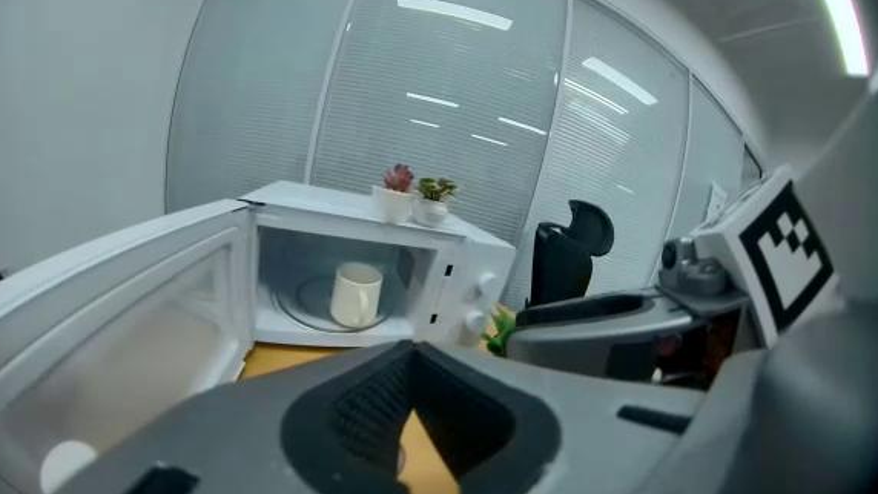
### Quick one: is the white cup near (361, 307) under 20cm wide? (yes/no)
yes

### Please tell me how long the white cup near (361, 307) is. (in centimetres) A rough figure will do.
approx. 11cm

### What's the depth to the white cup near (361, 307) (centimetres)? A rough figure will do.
approx. 37cm

